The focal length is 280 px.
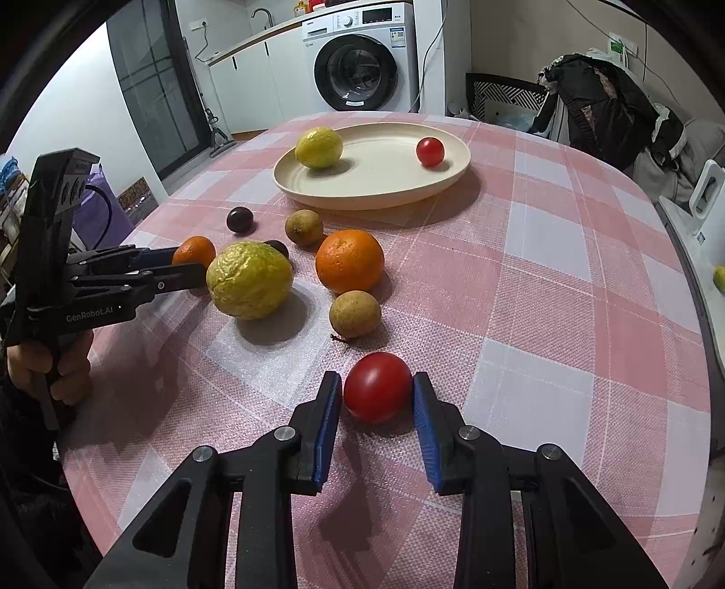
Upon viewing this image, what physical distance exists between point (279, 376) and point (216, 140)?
308.3cm

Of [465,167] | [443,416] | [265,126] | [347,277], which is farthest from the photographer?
[265,126]

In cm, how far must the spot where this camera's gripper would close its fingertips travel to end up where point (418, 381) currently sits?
3.0

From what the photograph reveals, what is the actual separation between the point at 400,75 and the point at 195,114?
81.27 inches

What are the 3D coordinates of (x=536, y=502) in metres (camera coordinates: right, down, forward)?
(0.041, 0.048, 0.049)

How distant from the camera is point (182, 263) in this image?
0.563 feet

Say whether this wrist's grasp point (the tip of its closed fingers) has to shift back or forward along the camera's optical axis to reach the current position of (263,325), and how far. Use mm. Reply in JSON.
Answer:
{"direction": "forward", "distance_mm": 34}

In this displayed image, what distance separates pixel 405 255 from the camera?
0.188 m

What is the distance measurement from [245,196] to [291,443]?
0.293 meters

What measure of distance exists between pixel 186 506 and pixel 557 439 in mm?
149

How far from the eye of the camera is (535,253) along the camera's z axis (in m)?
0.179

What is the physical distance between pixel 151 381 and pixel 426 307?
0.642 ft

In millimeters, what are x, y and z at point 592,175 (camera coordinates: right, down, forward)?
(302, -190, 261)

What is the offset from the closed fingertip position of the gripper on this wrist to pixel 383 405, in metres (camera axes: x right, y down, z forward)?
(0.002, -0.001, -0.026)

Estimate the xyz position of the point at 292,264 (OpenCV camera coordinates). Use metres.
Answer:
(-0.059, -0.035, 0.193)

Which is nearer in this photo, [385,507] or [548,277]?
[385,507]

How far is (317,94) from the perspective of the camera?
1.499 m

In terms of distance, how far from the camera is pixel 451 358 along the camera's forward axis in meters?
0.139

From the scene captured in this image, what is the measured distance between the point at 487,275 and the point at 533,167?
8.49 inches

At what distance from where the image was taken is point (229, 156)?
1.236ft

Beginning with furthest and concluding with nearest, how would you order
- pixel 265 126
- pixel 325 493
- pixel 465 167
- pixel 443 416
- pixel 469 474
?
pixel 265 126
pixel 465 167
pixel 325 493
pixel 443 416
pixel 469 474

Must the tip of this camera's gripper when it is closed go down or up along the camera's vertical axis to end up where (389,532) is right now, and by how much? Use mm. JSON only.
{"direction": "down", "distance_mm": 58}

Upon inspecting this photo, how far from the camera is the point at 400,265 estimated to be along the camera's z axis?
0.182 m

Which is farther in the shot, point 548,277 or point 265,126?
point 265,126

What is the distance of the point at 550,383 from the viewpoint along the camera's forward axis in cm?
12.3

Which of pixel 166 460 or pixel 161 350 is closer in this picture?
pixel 166 460

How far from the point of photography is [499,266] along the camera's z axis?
0.570 feet
